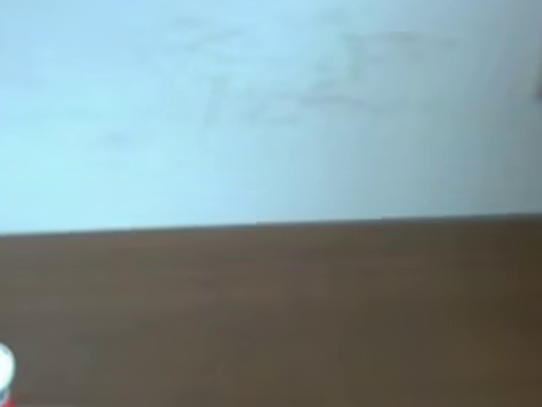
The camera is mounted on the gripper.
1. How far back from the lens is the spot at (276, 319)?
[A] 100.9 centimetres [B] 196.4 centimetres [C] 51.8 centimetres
C
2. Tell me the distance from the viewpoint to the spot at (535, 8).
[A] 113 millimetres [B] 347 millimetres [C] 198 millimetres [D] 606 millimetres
D
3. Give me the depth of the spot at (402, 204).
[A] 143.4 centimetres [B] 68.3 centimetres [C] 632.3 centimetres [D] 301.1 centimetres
B
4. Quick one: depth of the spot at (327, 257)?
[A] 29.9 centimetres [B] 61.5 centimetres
B
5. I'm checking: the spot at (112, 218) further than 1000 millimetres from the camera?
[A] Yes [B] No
B
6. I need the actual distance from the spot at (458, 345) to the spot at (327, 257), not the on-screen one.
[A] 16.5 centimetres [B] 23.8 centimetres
A
